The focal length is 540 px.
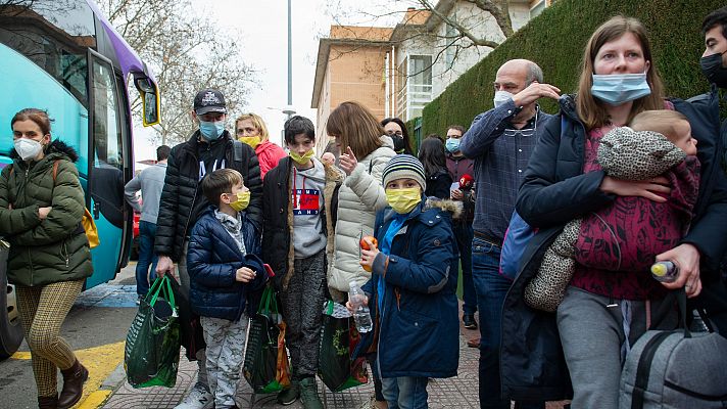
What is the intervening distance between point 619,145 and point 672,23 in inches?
119

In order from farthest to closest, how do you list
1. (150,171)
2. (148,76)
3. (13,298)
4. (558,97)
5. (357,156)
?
1. (148,76)
2. (150,171)
3. (13,298)
4. (357,156)
5. (558,97)

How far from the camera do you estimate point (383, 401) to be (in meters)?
3.71

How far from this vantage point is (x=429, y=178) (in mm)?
5527

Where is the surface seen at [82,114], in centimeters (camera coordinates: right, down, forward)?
(-318, -102, 607)

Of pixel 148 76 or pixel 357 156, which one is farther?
pixel 148 76

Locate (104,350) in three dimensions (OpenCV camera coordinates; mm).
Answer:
(-2553, 1435, 5309)

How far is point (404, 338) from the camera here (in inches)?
109

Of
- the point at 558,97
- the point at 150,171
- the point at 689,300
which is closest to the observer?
the point at 689,300

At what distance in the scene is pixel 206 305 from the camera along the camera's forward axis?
3.34 meters

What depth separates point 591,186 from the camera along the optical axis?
1.83 m

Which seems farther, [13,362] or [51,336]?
[13,362]

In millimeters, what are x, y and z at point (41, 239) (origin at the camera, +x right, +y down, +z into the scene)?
(-2015, 220, 3365)

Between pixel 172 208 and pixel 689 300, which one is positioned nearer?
pixel 689 300

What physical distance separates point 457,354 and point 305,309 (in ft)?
4.19

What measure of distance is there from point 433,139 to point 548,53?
2.09 m

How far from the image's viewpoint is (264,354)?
12.1 ft

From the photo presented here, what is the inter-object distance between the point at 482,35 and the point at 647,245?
19.9 m

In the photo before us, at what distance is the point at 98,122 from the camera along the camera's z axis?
6453 mm

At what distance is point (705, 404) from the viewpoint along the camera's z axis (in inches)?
63.0

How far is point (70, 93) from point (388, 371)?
5.02 m

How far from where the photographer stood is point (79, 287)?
142 inches

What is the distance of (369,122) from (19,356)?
161 inches
